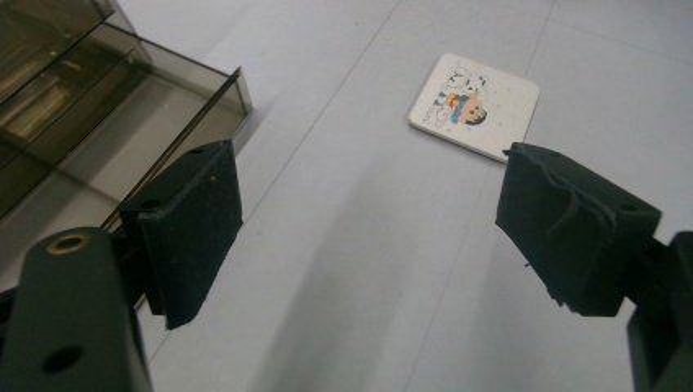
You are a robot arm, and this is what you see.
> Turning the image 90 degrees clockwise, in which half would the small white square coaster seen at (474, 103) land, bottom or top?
bottom
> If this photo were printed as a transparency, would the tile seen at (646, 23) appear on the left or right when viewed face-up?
right
